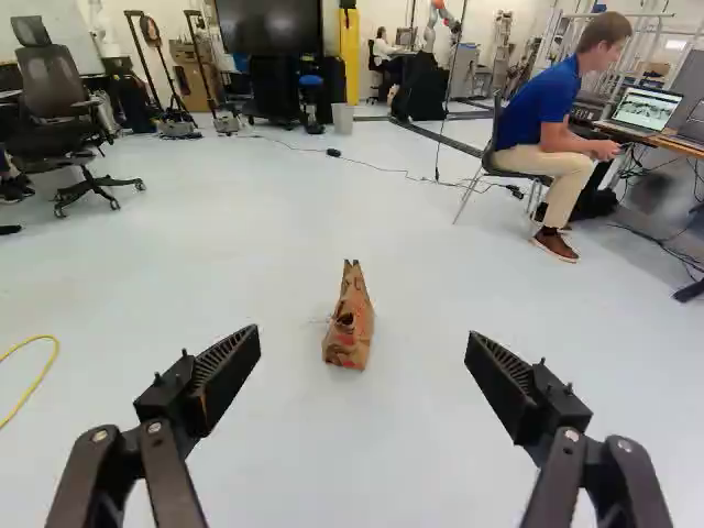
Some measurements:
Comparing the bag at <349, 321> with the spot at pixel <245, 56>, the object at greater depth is the spot at pixel <245, 56>.
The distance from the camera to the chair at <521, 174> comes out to 1.69m.
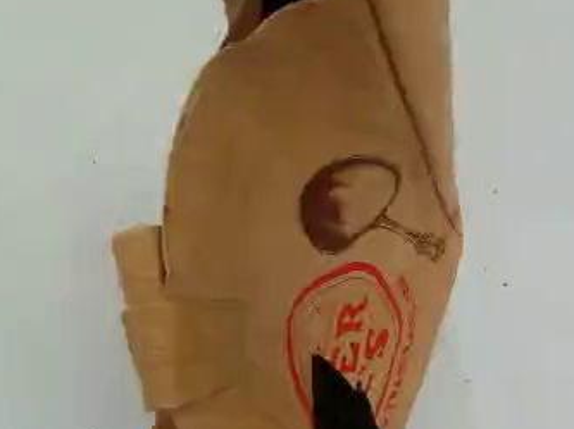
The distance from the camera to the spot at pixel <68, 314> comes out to 0.55m.
